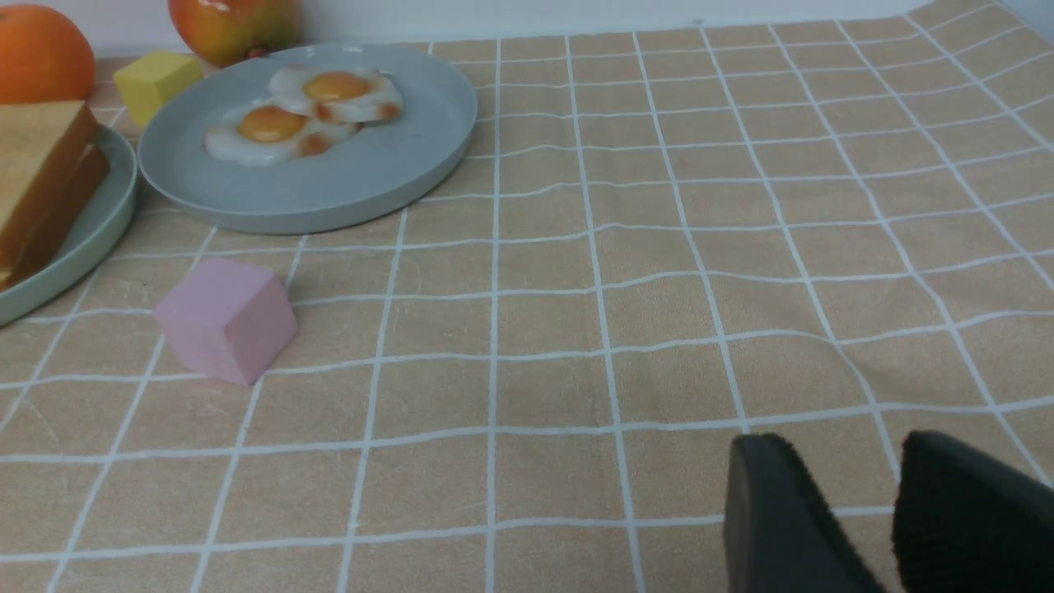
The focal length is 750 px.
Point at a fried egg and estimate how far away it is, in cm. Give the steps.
Position in the image: (338, 95)
Endpoints: (269, 91), (401, 97)
Apparent size = √((401 − 269)² + (97 − 91)²) = 132 px
Real size ≈ 8.0 cm
Depth = focal length × real size / apparent size = 750 × 8.0 / 132 = 45.5 cm
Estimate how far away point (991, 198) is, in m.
0.373
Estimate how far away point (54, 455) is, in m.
0.283
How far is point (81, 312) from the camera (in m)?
0.340
